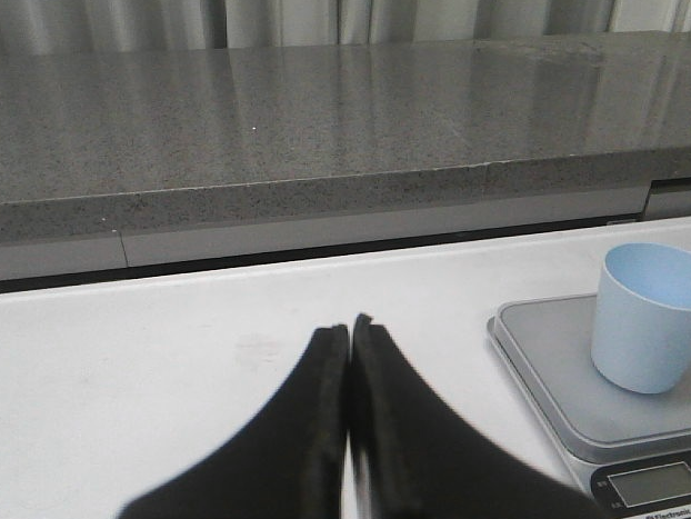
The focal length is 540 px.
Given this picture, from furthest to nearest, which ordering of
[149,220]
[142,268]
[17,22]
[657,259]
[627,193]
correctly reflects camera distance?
[17,22] → [627,193] → [142,268] → [149,220] → [657,259]

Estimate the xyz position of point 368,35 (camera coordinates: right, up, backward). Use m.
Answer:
(0.045, 0.447, -1.070)

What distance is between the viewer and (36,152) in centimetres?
58.3

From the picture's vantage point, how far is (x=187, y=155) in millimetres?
579

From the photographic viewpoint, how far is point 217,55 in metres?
0.981

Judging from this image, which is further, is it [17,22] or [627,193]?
[17,22]

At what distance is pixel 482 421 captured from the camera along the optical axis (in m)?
0.404

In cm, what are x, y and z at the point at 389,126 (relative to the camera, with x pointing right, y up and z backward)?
(5.3, 16.2, -65.4)

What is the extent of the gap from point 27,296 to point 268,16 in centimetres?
71.9

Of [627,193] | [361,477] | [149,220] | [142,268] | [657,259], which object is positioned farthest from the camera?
[627,193]

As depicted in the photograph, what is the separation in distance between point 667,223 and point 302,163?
434mm

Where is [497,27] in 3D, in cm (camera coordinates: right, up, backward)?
(31.9, 48.9, -113.3)

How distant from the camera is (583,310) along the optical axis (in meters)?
0.453

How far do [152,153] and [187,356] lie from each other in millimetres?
239

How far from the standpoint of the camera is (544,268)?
0.569 meters

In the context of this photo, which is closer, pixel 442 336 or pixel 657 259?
pixel 657 259

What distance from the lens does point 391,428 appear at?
0.256ft

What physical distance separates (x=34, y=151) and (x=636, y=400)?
0.607 meters

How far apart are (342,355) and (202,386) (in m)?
0.353

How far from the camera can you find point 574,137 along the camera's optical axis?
0.620 m

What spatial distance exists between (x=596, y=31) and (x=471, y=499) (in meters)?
1.325

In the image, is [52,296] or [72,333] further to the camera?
[52,296]

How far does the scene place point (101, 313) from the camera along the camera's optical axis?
51.1 cm
